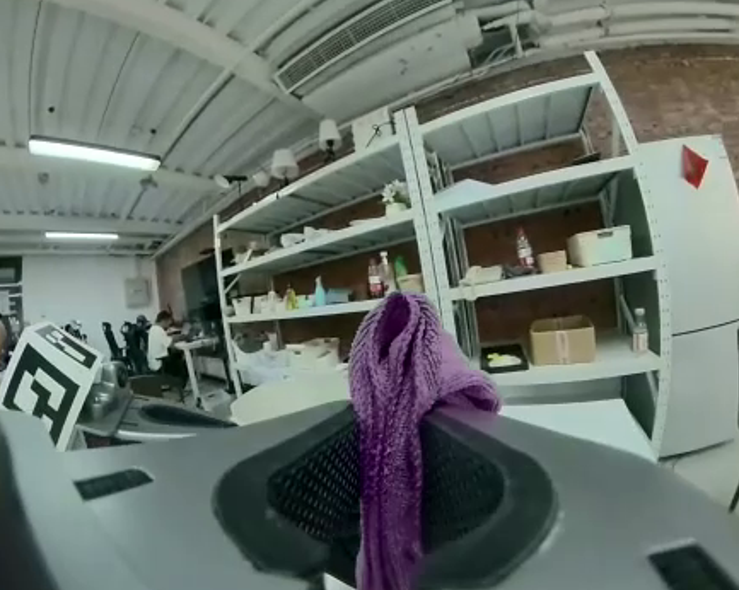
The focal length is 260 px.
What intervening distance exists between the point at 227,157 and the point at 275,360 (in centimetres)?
250.0

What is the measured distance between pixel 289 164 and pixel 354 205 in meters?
0.634

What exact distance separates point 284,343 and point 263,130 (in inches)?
91.56

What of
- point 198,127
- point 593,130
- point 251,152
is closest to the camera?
point 593,130

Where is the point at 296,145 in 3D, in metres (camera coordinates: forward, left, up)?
(2.279, 0.748, 1.463)

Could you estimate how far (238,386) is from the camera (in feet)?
7.476

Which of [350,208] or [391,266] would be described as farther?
[350,208]

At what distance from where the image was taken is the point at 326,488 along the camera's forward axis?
0.079 meters

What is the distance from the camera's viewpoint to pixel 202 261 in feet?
8.912

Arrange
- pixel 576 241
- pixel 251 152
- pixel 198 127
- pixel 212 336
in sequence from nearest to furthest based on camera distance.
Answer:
pixel 576 241 < pixel 198 127 < pixel 251 152 < pixel 212 336

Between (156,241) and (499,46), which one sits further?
(156,241)

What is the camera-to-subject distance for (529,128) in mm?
1161

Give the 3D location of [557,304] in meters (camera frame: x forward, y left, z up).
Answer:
(1.411, -1.191, -0.078)

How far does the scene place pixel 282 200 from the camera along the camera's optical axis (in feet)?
5.900

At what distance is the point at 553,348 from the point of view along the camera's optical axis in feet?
3.236

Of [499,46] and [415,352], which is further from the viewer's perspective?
[499,46]

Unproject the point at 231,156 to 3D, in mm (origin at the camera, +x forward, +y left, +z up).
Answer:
(2670, 1691, 1636)

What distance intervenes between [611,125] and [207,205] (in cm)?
467.1

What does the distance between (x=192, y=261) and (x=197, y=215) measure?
77.4 cm

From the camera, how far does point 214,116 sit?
6.352 feet

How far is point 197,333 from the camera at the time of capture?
3426mm

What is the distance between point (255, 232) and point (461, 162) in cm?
209.2

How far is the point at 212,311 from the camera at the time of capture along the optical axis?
2888mm
